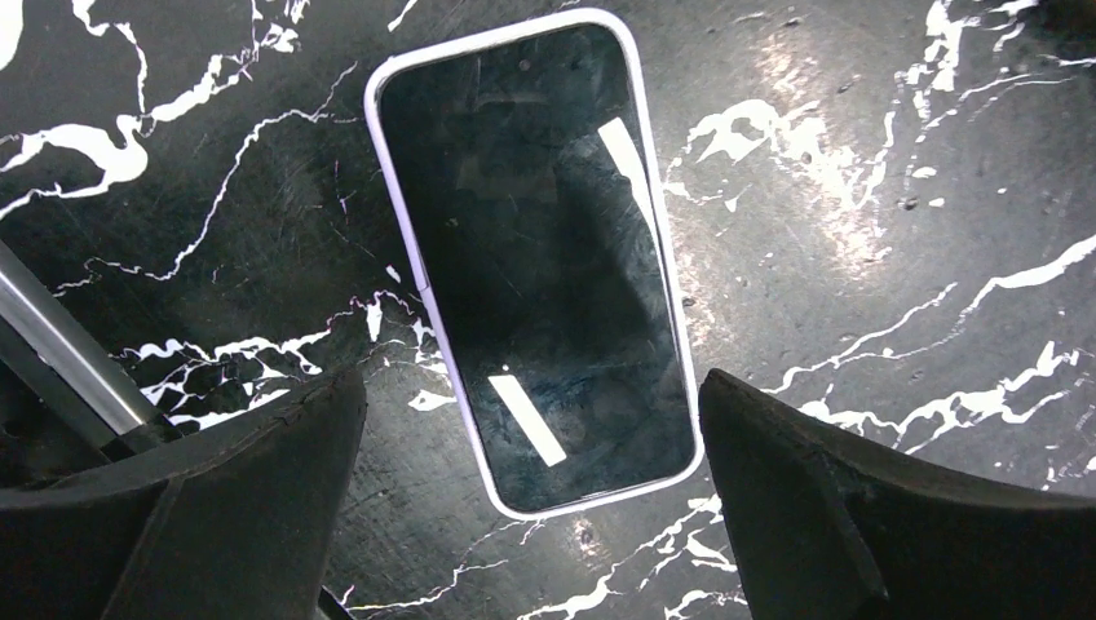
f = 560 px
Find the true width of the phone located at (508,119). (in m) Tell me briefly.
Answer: The physical width of the phone located at (508,119) comes out to 0.075 m.
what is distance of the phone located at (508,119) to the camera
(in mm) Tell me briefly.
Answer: The z-distance from the camera to the phone located at (508,119) is 153 mm.
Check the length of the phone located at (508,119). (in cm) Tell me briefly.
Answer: A ruler laid along the phone located at (508,119) would read about 15.1 cm.
